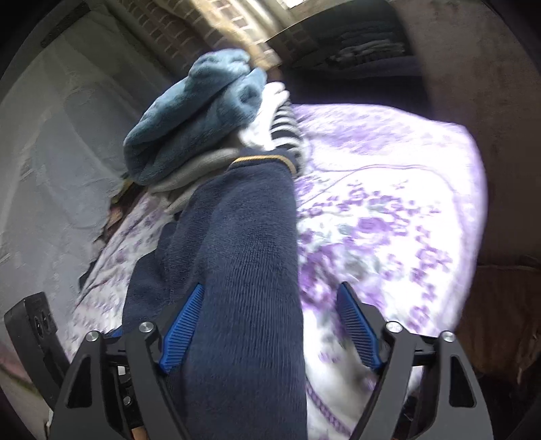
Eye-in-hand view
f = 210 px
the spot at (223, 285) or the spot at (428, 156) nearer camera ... spot at (223, 285)
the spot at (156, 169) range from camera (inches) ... 6.9
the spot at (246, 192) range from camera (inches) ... 5.5
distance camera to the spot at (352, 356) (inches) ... 3.4
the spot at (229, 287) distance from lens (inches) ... 3.7
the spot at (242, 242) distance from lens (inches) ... 4.4
